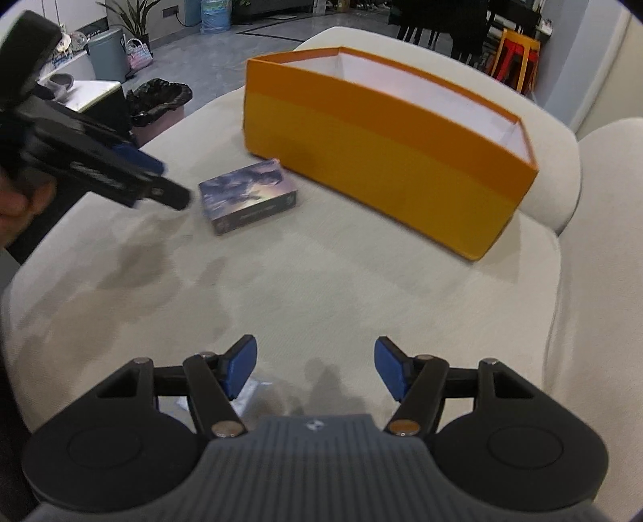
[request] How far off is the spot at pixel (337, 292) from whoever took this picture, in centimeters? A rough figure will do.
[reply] 25
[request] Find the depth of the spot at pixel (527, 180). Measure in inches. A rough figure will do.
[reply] 7
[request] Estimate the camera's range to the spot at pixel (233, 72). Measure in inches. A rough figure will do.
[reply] 53
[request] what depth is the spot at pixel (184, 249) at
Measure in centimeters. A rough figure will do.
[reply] 26
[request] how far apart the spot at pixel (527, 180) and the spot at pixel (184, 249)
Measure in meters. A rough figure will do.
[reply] 0.30
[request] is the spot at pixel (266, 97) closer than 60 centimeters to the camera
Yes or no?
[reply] yes
